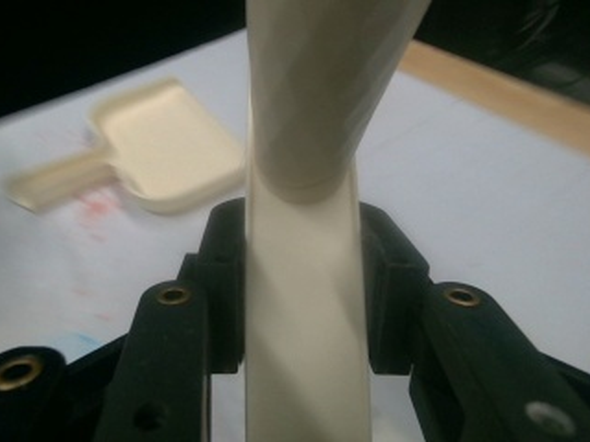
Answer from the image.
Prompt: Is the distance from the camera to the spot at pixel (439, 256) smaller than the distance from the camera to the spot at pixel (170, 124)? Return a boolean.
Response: true

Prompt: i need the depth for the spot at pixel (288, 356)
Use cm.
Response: 8.0

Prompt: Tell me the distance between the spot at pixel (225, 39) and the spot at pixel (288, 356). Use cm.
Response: 49.3

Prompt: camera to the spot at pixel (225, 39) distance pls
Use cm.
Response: 49.4

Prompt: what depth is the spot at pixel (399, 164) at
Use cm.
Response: 32.8

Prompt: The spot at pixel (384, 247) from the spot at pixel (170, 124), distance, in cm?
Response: 33.3

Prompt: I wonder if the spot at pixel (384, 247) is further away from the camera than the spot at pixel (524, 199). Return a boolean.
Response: false

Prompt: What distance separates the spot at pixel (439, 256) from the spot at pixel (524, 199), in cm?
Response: 8.7

